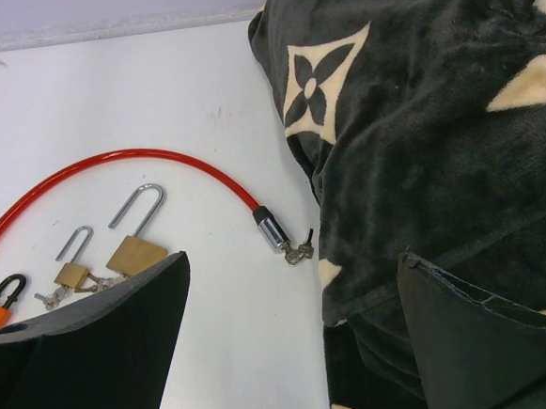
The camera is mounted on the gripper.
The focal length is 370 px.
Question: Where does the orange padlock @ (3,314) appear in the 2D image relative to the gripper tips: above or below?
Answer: below

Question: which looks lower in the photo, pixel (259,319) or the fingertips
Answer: pixel (259,319)

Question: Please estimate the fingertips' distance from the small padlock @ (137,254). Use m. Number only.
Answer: 0.336

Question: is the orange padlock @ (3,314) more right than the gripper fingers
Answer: no

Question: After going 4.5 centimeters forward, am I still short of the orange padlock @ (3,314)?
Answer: yes

